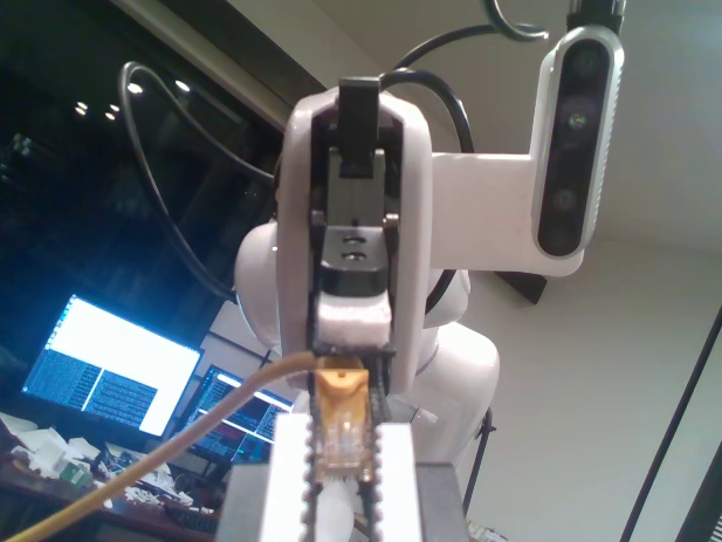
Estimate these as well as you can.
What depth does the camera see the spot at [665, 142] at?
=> 262.9cm.
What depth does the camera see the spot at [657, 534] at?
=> 270.8cm.
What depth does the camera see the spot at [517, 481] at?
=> 328.0cm.
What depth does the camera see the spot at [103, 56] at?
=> 314.6cm.
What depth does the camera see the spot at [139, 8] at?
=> 292.4cm.
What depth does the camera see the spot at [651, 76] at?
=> 237.4cm.
